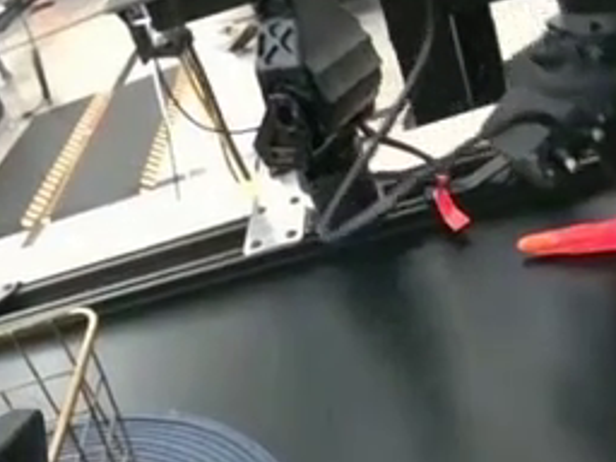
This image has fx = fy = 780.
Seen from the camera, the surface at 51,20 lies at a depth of 5.46 m.
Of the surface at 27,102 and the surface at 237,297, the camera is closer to the surface at 237,297.
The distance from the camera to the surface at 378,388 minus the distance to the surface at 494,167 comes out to -0.12 m.
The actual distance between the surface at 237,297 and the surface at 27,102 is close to 4.29 m.
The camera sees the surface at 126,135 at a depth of 3.57 m.
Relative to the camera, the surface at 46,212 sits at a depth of 3.16 m.
